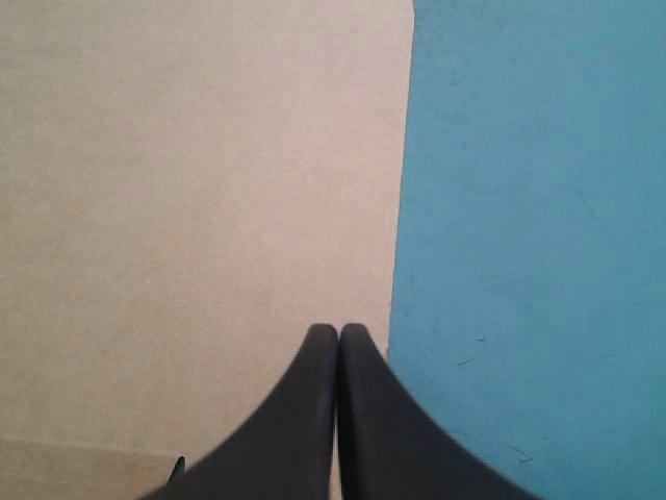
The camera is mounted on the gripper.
How far is pixel [646, 369] from me, looking through this camera? A rough figure will do.
Looking through the camera, pixel [646, 369] is about 29 centimetres away.
I want to know how far pixel [527, 42] is from the camera. A rough figure will do.
The z-distance from the camera to pixel [527, 42] is 34 centimetres.
Depth of pixel [594, 72] from the viewer? A rough figure will do.
Looking through the camera, pixel [594, 72] is about 33 centimetres away.
Given 13 centimetres, is pixel [625, 76] nearer the camera than that?
No
Looking at this photo, what's the depth of pixel [263, 29]? A rough figure will do.
From where the picture was taken, pixel [263, 29] is about 33 centimetres away.
What's the range from the camera to pixel [635, 103]? A rough figure will do.
Along the camera's viewing axis, pixel [635, 103] is 33 centimetres out.
Determine whether pixel [385, 132] is located at a distance greater than 60 centimetres from the camera.
No
